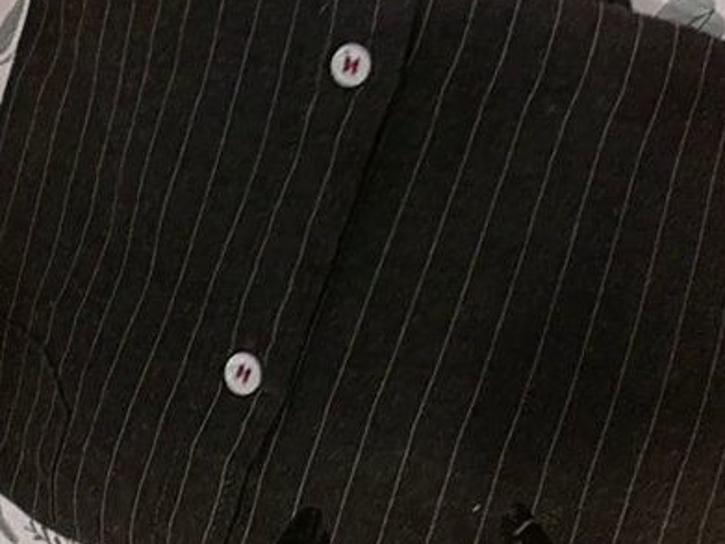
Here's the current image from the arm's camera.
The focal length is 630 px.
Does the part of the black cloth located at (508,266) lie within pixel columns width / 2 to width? yes
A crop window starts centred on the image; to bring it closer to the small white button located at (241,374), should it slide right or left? left
